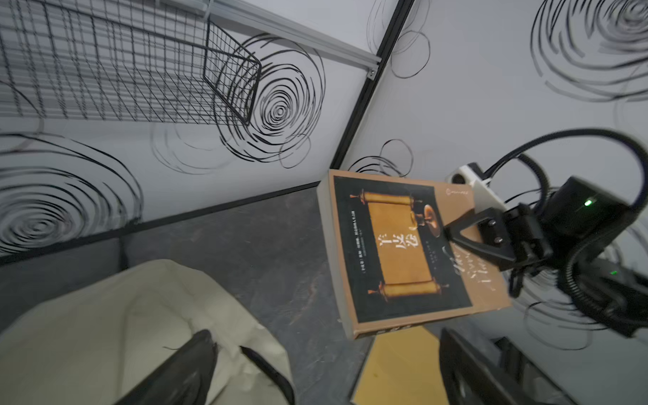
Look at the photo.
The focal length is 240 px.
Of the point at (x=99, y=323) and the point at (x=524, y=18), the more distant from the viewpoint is the point at (x=524, y=18).
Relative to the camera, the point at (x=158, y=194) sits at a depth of 54.0cm.
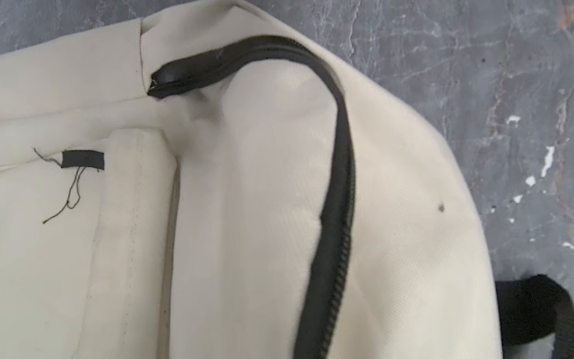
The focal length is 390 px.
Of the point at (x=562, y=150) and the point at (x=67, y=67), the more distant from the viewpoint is the point at (x=67, y=67).
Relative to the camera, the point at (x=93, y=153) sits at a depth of 24.7cm.
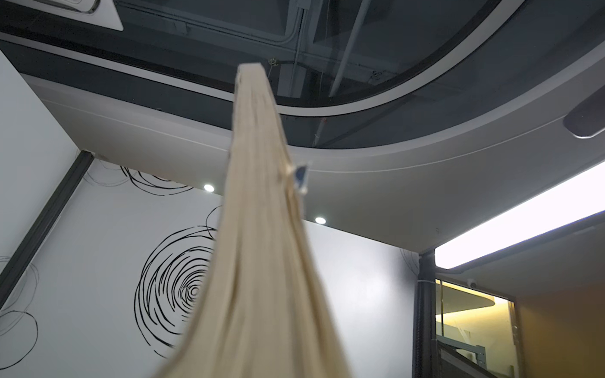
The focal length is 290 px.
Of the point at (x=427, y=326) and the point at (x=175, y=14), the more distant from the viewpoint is the point at (x=175, y=14).
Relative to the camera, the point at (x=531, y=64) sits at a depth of 203.4cm.
